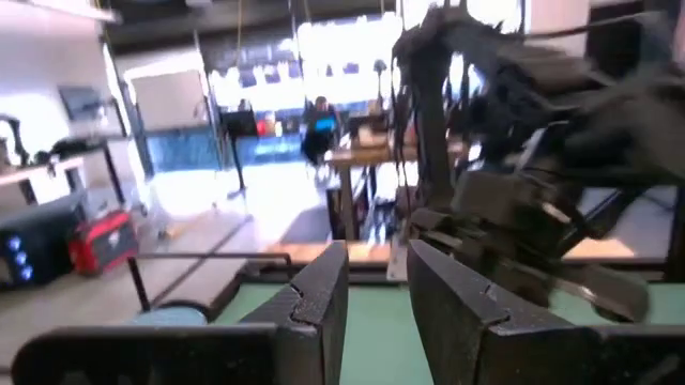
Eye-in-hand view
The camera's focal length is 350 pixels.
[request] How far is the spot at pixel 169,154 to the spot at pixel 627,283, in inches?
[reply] 167.4in
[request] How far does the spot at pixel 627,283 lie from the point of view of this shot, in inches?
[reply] 8.9in
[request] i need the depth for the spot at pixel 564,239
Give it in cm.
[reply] 25.3cm
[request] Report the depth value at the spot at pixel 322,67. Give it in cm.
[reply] 339.9cm
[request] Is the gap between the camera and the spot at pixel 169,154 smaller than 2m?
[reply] No
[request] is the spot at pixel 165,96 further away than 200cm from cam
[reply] Yes
